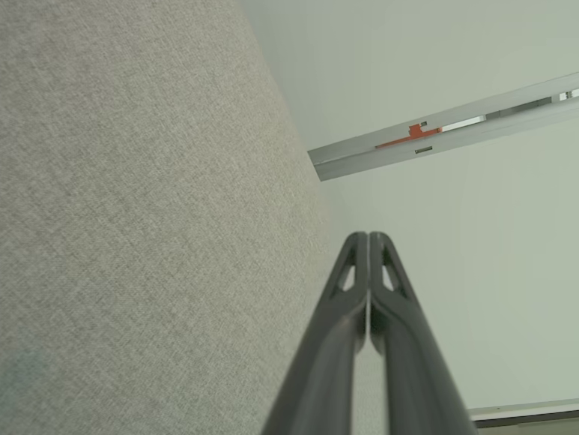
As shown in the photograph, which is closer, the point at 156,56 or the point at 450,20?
the point at 156,56

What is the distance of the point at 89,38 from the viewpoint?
20.1 cm

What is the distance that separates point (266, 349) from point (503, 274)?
756 millimetres

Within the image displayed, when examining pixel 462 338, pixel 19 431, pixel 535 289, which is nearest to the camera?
pixel 19 431

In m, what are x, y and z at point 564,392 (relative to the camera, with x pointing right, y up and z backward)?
(0.831, -0.538, -0.957)

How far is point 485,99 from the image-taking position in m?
0.62

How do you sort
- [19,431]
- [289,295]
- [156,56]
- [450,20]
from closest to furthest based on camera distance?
[19,431] → [156,56] → [289,295] → [450,20]

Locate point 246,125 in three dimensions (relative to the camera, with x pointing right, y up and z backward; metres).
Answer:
(-0.034, 0.077, -0.315)

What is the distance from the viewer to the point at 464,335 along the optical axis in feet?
3.09

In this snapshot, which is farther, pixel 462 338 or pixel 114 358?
pixel 462 338

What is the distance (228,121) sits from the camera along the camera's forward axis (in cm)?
29.4

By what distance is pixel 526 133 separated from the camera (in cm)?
62.7

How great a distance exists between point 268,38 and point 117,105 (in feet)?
1.79

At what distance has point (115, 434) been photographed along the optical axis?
169 millimetres

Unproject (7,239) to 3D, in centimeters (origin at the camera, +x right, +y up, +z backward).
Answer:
(-10.3, -0.8, -15.2)

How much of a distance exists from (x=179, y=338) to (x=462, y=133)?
0.65 m

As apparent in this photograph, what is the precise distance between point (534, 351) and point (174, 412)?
3.491 feet

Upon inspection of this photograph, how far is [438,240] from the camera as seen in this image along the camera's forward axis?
0.80m

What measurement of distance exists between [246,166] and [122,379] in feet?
0.57

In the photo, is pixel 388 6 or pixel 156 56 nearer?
pixel 156 56

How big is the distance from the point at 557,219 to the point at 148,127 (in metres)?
0.81

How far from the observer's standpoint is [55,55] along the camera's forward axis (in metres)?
0.18

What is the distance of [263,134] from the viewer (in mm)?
339
